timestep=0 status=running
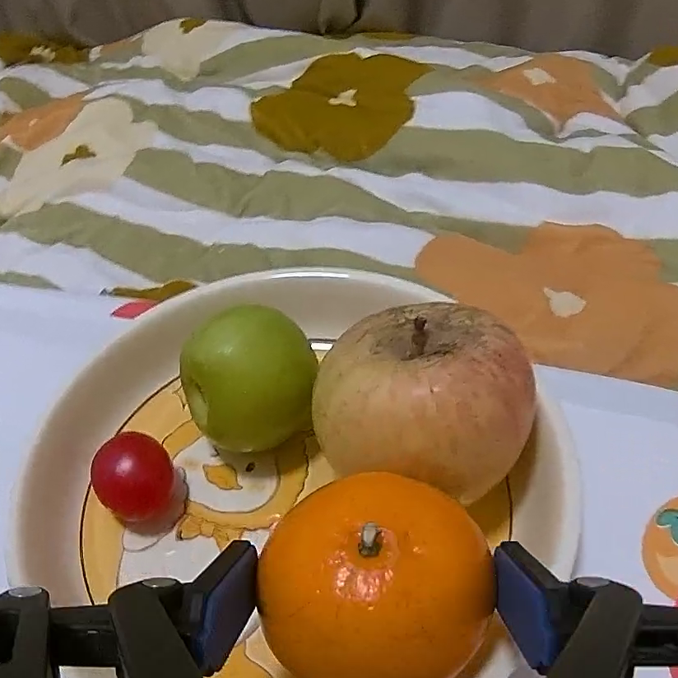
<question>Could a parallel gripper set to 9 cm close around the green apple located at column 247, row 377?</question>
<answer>Yes</answer>
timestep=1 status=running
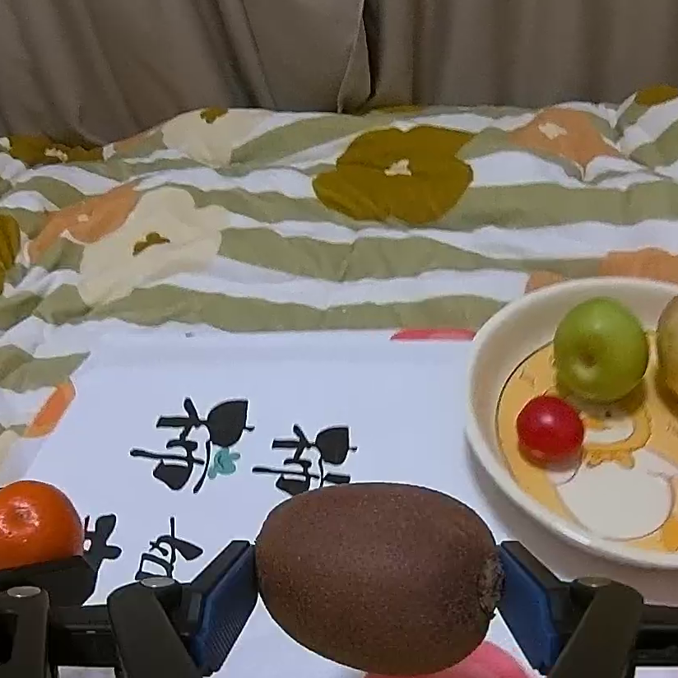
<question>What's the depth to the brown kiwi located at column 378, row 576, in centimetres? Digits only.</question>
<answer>11.9</answer>
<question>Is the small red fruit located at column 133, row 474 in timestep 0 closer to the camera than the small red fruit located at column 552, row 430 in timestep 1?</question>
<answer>Yes</answer>
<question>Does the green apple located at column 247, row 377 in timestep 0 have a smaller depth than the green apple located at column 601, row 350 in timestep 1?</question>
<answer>Yes</answer>
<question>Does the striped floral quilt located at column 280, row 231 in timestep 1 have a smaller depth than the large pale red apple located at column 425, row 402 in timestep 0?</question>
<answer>No</answer>
